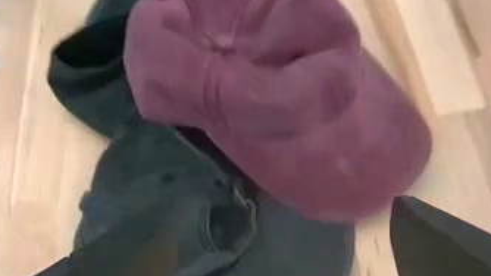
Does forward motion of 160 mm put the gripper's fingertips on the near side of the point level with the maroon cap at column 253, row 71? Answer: yep
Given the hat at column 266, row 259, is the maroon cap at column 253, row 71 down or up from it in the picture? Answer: up
